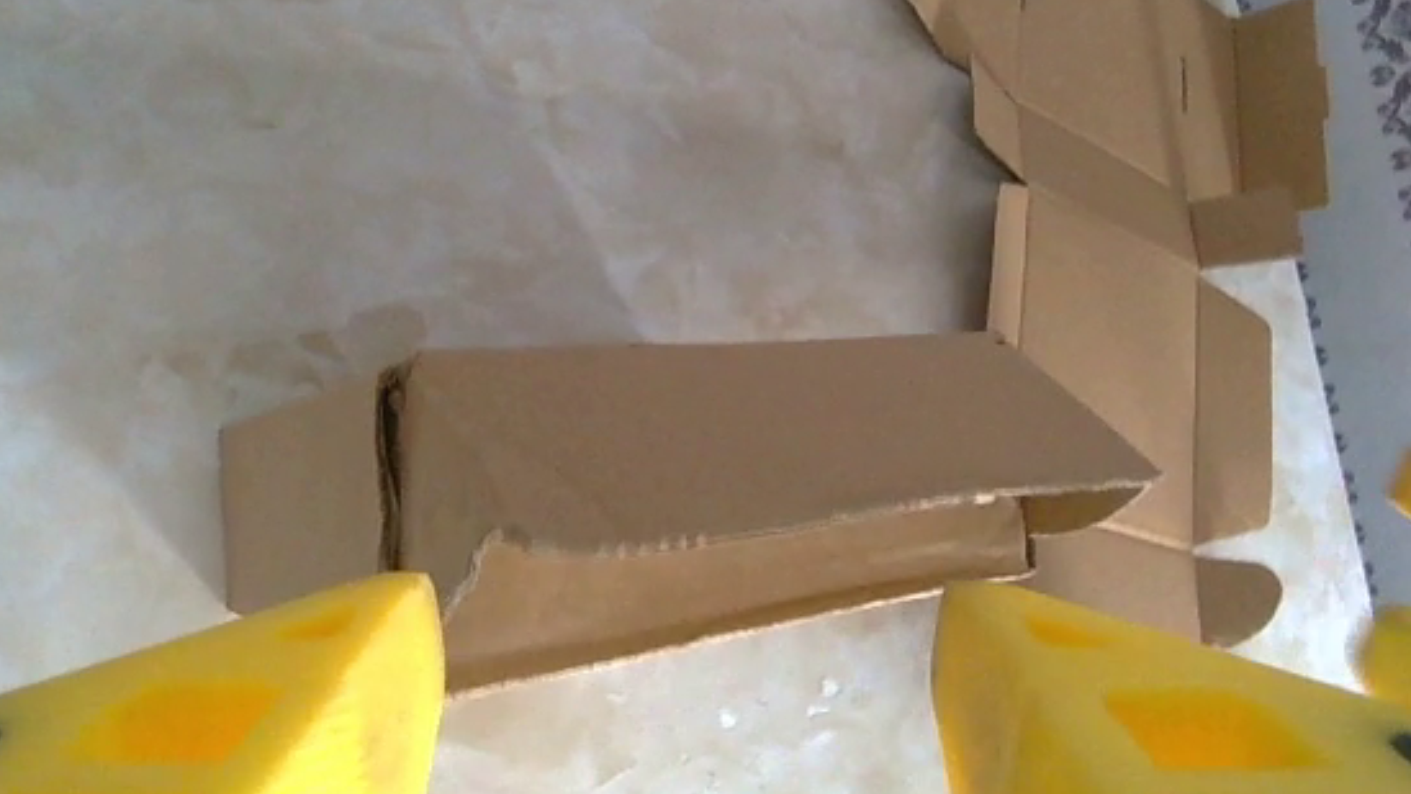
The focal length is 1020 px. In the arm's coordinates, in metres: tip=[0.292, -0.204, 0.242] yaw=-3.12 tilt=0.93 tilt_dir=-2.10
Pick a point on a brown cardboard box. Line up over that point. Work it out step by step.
Brown cardboard box: at (602, 502)
Where the gripper would land: (207, 583)
Offset right in the picture ≈ 0.020 m
Offset up in the picture ≈ 0.016 m
Picture right, in the arm's axes = (cos(yaw), sin(yaw)) = (cos(-3.12), sin(-3.12)) = (-1.000, -0.022)
Picture up, in the arm's axes = (-sin(yaw), cos(yaw)) = (0.022, -1.000)
Move = offset right × picture right + offset up × picture up = 0.020 × (-1.000, -0.022) + 0.016 × (0.022, -1.000) = (-0.020, -0.016) m
Target = tip + move = (0.292, -0.204) + (-0.020, -0.016) = (0.272, -0.220) m
Length of the move = √((-0.020)² + (-0.016)²) = 0.026 m
Lined up to begin with (within 0.02 m)? 0.026 ≥ 0.02, so no
